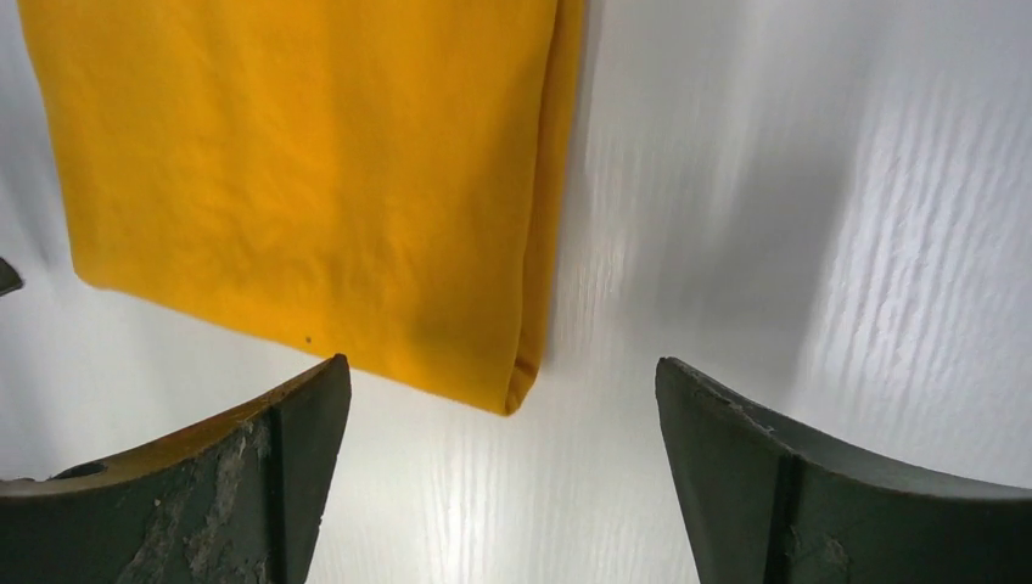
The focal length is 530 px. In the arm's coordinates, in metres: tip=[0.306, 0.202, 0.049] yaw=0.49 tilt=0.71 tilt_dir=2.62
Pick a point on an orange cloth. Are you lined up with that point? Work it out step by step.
Orange cloth: at (309, 146)
Where the gripper would land if it went straight down: (539, 335)
Offset right in the picture ≈ -0.083 m
Offset up in the picture ≈ 0.059 m
Picture right, in the arm's axes = (cos(yaw), sin(yaw)) = (cos(0.49), sin(0.49)) = (0.882, 0.471)
Picture up, in the arm's axes = (-sin(yaw), cos(yaw)) = (-0.471, 0.882)
Move = offset right * picture right + offset up * picture up = -0.083 * (0.882, 0.471) + 0.059 * (-0.471, 0.882) = (-0.101, 0.013) m
New position = tip + move = (0.306, 0.202) + (-0.101, 0.013) = (0.205, 0.215) m
Length of the move = sqrt((-0.101)^2 + 0.013^2) = 0.102 m
Lined up (within 0.02 m)? 0.102 >= 0.02, so no
